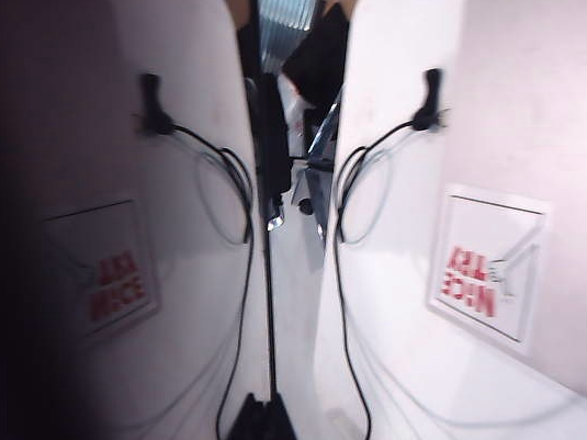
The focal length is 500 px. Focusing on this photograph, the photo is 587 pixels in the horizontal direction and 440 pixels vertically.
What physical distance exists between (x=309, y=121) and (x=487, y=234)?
5.577 ft

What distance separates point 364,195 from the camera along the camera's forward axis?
0.498 meters

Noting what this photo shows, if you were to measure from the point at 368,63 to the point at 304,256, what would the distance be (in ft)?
4.888

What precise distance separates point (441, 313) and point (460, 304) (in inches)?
0.85

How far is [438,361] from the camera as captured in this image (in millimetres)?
385

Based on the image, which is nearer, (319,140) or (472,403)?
(472,403)

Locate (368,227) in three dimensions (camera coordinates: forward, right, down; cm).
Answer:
(48.9, 7.3, 0.8)

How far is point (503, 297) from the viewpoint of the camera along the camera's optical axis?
305 millimetres

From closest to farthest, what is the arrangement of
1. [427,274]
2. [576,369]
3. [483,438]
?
1. [576,369]
2. [483,438]
3. [427,274]

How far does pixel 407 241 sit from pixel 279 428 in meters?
0.358

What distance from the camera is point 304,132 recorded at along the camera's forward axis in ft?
6.410

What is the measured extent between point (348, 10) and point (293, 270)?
100.2 cm

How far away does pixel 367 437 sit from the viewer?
1.568 feet

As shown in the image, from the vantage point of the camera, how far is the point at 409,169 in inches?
16.94

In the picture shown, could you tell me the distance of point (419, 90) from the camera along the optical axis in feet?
1.383

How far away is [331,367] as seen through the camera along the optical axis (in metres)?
0.545

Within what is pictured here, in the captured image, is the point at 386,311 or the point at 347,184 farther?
the point at 347,184

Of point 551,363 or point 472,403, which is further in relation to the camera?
point 472,403

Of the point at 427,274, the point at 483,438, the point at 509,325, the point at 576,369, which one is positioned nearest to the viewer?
the point at 576,369

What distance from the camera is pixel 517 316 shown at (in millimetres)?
295

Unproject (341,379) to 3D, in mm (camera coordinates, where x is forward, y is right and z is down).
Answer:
(524, 51, 167)

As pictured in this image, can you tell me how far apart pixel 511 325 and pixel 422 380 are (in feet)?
0.411

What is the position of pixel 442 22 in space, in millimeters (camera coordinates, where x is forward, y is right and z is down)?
(395, 117, -155)
